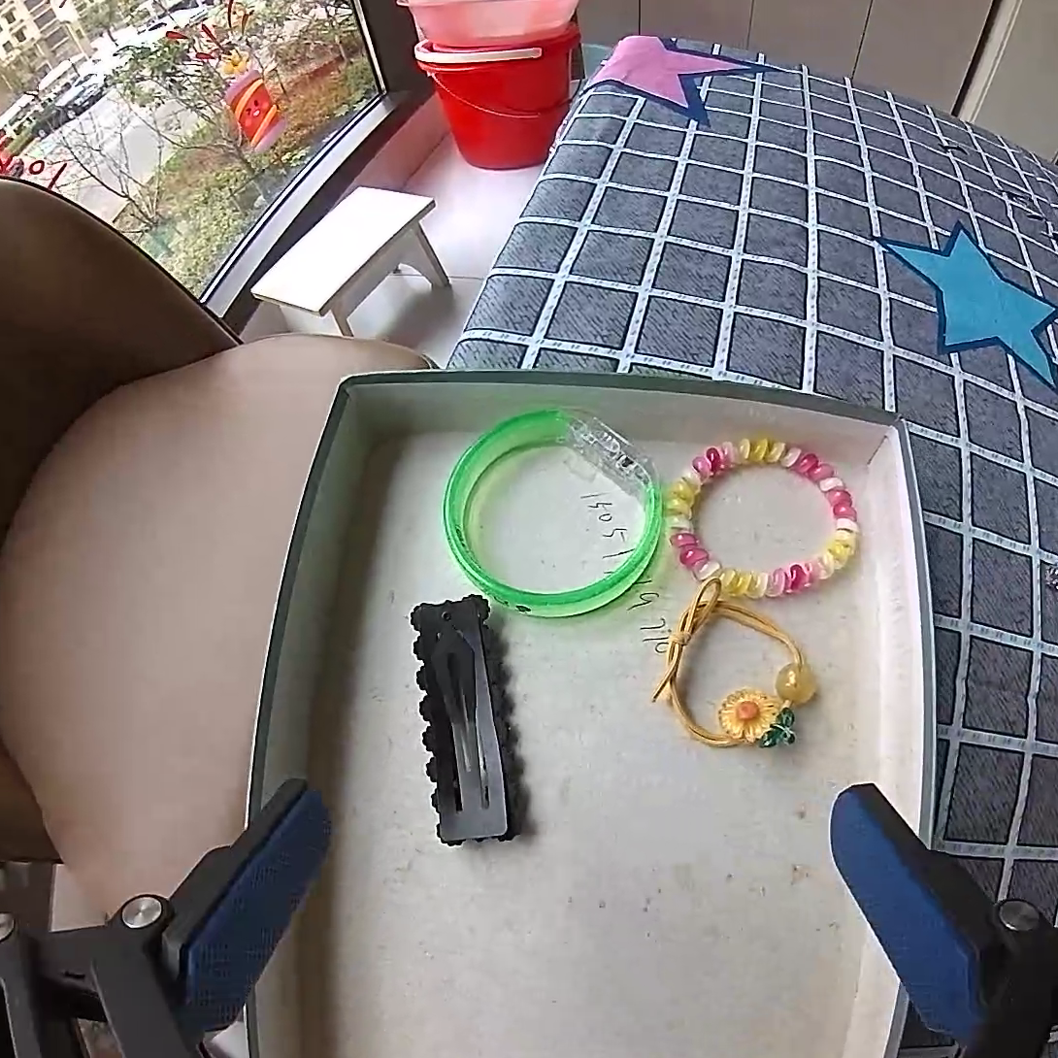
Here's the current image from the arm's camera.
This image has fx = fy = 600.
If the black hair clip were pushed sideways until it fit snugly against the blue star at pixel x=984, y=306, which way would it travel in the photo, left or right?

right

Suppose this photo were printed on window glass so it reads correctly from indoors. Seen from outdoors, is the blue star to the right or left of the black hair clip?

left

If the items were numbered upward starting from the bottom of the picture, which of the black hair clip or the blue star gets the smaller number?

the black hair clip

Plotting raw top-origin pixel (x, y) centers on a standard y-up chart, which point sits nearer the chart's bottom, the black hair clip or the blue star?

the blue star

